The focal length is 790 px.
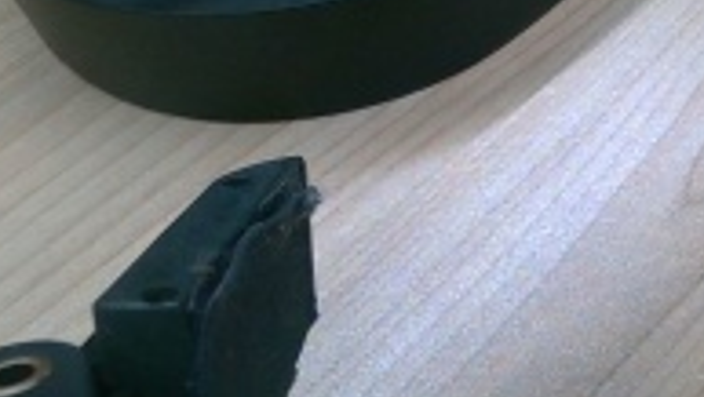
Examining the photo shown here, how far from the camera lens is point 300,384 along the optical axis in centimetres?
13.8

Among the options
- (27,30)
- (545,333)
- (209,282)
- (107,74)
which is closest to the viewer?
(209,282)

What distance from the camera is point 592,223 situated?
143 millimetres

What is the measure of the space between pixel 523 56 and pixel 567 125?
0.022 m

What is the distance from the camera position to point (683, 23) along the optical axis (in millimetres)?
166

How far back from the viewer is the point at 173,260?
81 millimetres

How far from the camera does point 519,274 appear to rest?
14.1 centimetres

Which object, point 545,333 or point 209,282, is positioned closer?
point 209,282

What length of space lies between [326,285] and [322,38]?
4.7 centimetres

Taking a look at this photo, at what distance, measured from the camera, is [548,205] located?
147mm

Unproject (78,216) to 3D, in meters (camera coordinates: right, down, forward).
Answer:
(-0.053, 0.003, 0.168)

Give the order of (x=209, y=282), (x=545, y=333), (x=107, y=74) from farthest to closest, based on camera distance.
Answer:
(x=107, y=74)
(x=545, y=333)
(x=209, y=282)

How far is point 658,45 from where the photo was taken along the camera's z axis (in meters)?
0.164

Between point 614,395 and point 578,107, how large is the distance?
0.061m

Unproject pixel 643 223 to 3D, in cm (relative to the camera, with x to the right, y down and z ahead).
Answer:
(5.4, 0.5, 14.1)

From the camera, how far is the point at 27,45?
7.88 inches

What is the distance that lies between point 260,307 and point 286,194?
0.015m

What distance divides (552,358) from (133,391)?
77 millimetres

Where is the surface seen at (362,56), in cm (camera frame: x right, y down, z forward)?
(0.3, -2.8, 15.8)

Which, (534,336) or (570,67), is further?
(570,67)

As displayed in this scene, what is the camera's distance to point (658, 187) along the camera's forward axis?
14.5 centimetres

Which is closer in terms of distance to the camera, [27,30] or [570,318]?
[570,318]

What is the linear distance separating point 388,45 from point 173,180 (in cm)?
5.2
